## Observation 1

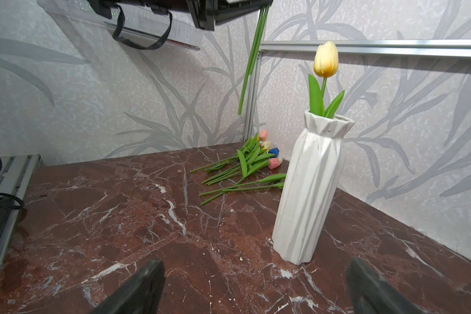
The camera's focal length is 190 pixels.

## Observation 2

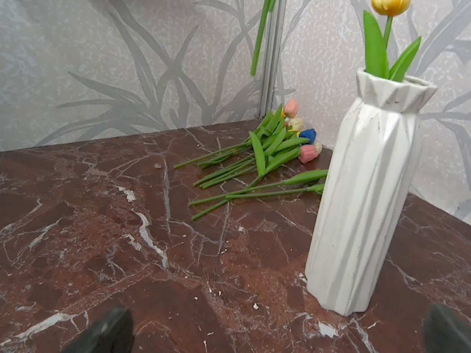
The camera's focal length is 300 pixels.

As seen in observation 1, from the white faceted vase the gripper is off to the left.
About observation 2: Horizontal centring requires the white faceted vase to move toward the left.
